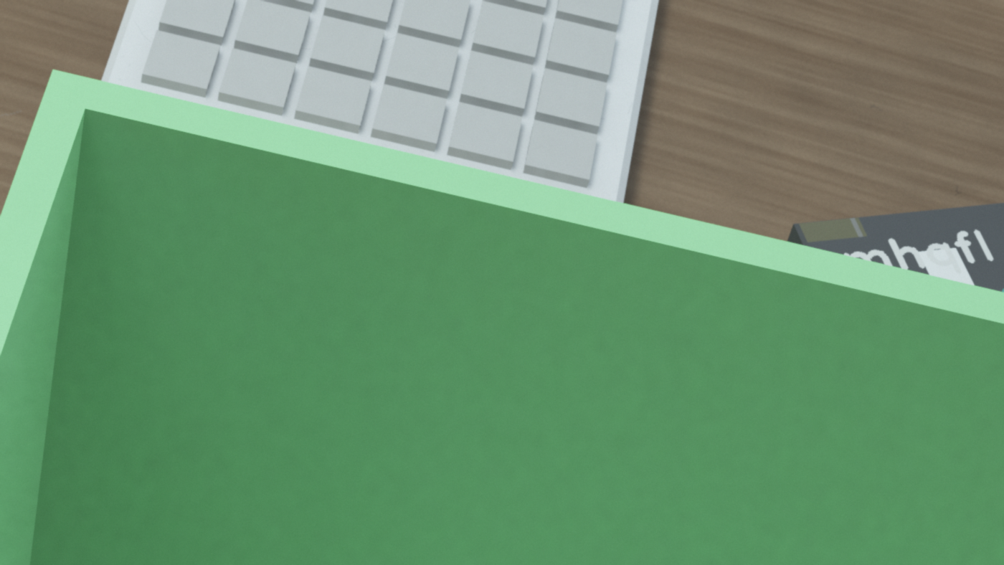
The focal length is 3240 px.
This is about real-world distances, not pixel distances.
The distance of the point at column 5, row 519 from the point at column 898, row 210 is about 36.4 centimeters.
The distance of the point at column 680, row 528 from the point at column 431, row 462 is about 4.3 centimeters.
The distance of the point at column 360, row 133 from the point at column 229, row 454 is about 25.5 centimeters.
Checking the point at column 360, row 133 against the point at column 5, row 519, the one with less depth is the point at column 5, row 519.
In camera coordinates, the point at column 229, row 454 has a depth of 53.9 centimeters.
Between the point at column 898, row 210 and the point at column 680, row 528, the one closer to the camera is the point at column 680, row 528.
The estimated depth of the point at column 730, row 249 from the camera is 49.0 centimeters.
